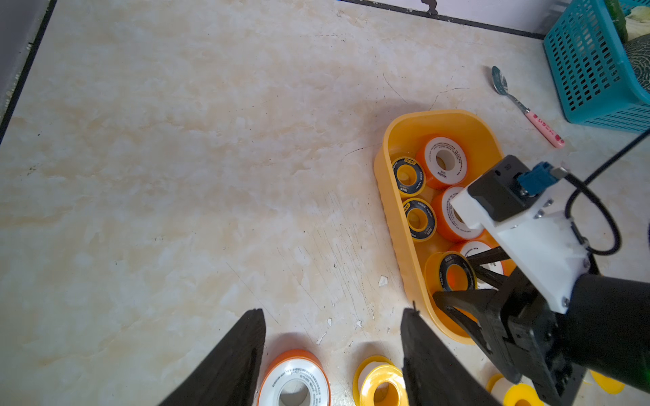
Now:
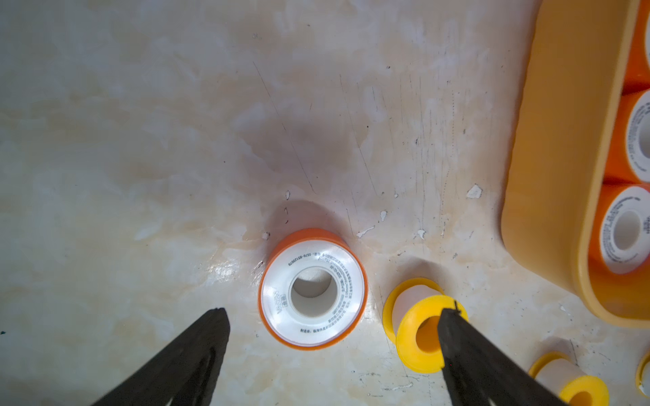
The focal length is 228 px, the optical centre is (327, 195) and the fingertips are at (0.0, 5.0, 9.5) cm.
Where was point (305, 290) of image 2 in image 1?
[292, 401]
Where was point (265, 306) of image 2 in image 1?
out of view
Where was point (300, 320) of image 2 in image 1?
out of view
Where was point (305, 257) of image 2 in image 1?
[281, 376]
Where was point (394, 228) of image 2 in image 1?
[340, 327]
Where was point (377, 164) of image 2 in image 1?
[315, 290]
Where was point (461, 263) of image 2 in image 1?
[394, 333]
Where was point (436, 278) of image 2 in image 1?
[381, 351]
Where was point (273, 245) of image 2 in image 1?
[262, 375]
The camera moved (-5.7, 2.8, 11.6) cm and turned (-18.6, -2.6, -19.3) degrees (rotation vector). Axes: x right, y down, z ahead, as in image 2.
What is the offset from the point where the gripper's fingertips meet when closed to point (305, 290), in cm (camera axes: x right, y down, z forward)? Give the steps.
In image 1: (292, 401)
Lens distortion: small, but non-square pixels can throw off triangulation
Depth by eye ≈ 16.7 cm
Right of the camera ≈ -1.6 cm
Down from the camera ≈ 6.5 cm
Offset = (right, down, depth) - fingertips = (-1.6, 6.5, 16.7) - (0.0, 5.0, 9.5) = (-1.6, 1.5, 7.2) cm
Is that point where the fingertips would close? no
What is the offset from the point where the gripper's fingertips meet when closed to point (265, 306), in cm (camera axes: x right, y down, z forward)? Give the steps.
In image 1: out of view, so can't triangulate
Depth by eye ≈ 13.9 cm
Right of the camera ≈ -3.7 cm
Down from the camera ≈ 6.3 cm
Offset = (right, down, depth) - fingertips = (-3.7, 6.3, 13.9) - (0.0, 5.0, 9.5) = (-3.7, 1.3, 4.4) cm
Is that point where the fingertips would close? no
